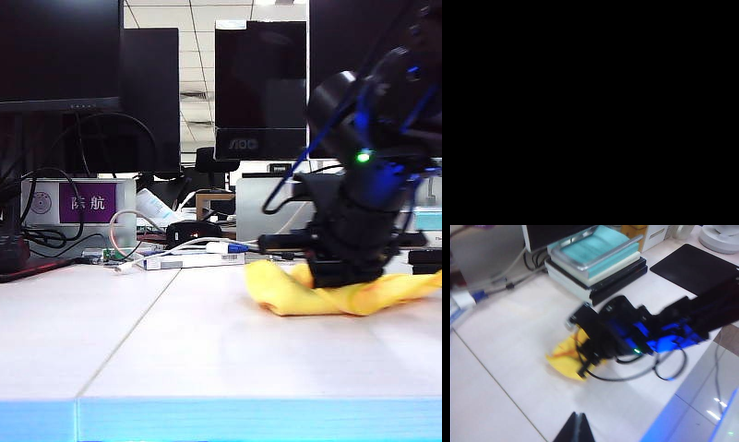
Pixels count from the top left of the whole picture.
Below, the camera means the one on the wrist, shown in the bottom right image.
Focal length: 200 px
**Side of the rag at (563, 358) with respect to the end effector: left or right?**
left

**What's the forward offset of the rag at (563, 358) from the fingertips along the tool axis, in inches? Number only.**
12.4

